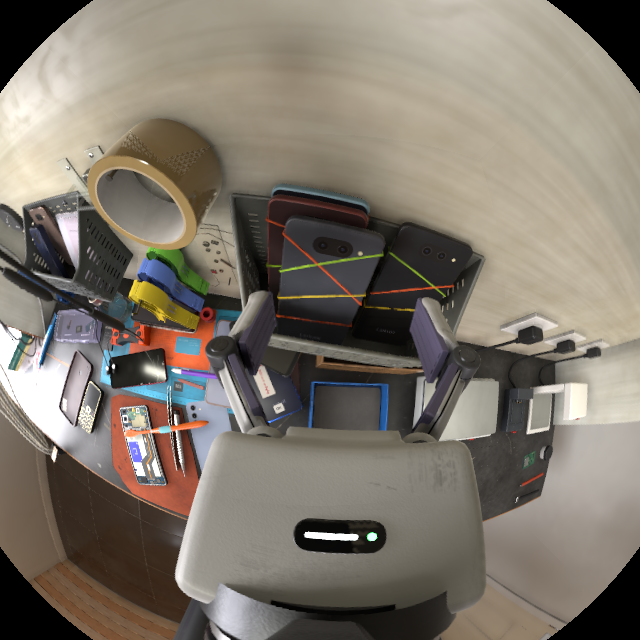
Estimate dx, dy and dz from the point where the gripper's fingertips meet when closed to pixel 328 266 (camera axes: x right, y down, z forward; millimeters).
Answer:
(-7, -39, 47)

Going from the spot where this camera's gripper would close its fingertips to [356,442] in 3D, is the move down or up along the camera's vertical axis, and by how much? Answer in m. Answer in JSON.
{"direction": "down", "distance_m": 0.035}

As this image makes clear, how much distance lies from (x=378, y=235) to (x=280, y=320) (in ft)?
0.430

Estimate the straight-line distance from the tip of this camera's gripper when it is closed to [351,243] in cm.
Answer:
6.0

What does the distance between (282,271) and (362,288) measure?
0.068 meters

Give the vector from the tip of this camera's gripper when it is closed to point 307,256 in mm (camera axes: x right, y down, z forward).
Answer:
(-24, -46, 41)

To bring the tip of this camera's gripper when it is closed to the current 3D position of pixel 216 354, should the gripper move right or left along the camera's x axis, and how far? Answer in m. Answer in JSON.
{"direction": "left", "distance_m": 0.058}

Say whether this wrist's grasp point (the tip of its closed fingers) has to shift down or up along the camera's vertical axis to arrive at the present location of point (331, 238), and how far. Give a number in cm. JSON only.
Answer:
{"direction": "up", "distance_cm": 5.6}

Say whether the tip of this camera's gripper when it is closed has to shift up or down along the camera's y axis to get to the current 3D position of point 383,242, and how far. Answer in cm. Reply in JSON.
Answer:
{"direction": "up", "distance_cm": 5.3}

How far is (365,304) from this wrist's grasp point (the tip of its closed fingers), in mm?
112

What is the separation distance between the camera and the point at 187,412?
1.139ft

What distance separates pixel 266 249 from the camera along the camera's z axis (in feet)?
0.798

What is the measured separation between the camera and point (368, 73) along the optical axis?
0.220 feet

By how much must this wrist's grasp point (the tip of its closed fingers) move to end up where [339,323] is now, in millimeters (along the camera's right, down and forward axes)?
(5, 6, 99)

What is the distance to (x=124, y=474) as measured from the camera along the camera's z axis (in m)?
0.285

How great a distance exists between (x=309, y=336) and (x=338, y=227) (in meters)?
0.132

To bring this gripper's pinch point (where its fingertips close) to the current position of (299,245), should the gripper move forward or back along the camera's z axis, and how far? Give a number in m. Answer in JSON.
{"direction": "forward", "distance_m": 0.034}

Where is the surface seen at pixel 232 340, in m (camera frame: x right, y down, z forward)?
(-0.039, 0.009, 0.101)

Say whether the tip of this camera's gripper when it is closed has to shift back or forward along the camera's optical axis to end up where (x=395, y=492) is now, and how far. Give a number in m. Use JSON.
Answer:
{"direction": "back", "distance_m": 0.095}

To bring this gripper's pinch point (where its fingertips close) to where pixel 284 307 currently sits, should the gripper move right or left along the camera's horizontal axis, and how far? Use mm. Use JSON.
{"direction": "left", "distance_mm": 48}
